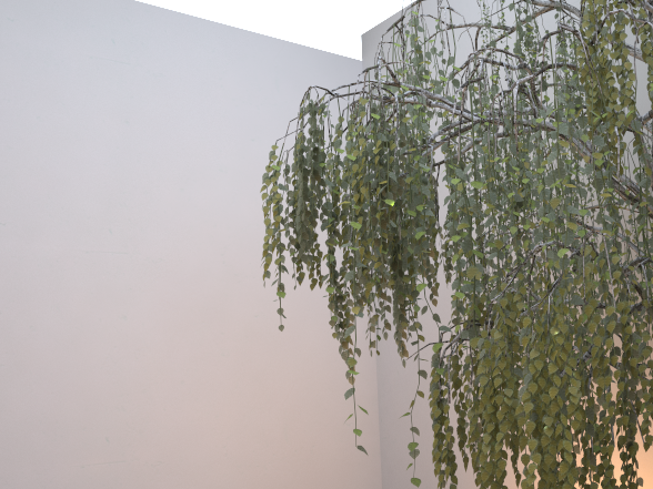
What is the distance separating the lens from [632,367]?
5.55 feet

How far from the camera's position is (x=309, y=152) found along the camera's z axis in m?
2.54

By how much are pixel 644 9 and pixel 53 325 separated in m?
2.87

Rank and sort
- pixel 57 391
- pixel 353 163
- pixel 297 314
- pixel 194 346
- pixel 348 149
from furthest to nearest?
pixel 297 314 > pixel 194 346 > pixel 57 391 > pixel 348 149 > pixel 353 163

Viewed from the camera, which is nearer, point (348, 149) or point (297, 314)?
point (348, 149)

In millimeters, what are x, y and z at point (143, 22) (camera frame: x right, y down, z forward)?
(-822, -1023, 4691)

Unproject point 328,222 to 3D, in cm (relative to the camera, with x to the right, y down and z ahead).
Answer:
(1, -6, 260)

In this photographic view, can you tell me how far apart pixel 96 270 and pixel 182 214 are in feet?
1.52

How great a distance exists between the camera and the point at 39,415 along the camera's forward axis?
4.08 meters

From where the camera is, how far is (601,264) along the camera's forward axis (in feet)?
5.77

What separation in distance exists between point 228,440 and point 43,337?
890 millimetres

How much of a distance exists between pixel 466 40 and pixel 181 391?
207 centimetres

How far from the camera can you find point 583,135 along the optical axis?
76.1 inches

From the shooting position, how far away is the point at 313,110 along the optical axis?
259 centimetres

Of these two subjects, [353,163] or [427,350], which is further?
[427,350]

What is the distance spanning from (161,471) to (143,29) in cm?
200

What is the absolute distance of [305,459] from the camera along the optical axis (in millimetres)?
4626

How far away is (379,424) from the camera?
192 inches

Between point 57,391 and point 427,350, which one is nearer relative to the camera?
point 57,391

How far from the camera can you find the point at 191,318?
4.49 m

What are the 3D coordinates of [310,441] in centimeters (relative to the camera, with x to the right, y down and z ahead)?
(-5, 95, 466)

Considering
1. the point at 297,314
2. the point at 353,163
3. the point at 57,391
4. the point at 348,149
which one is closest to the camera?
the point at 353,163

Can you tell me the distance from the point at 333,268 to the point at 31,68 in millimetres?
2224
